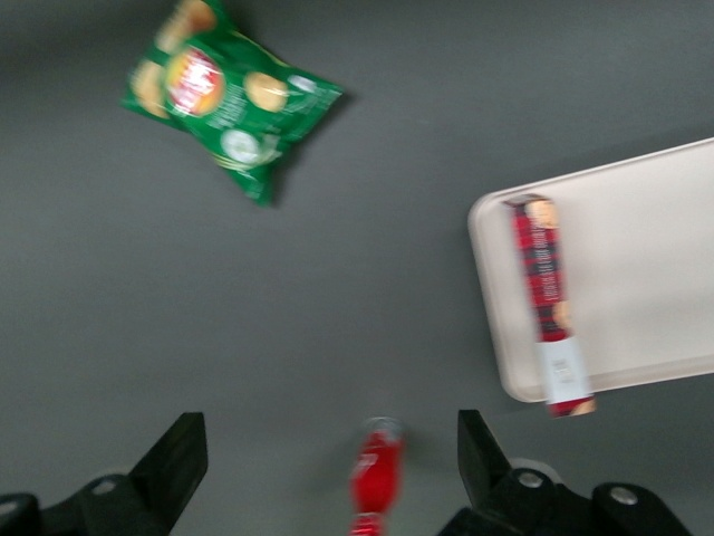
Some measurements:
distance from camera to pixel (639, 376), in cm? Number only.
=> 52.1
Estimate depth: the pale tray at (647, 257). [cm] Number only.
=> 49.3
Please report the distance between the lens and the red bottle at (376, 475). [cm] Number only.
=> 48.2
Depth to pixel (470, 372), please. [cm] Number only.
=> 55.0
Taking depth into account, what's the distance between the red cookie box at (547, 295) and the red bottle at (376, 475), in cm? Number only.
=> 27.0
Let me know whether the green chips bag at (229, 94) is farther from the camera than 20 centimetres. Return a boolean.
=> True
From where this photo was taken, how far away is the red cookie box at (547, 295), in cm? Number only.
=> 44.5
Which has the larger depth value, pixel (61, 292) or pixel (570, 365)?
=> pixel (61, 292)
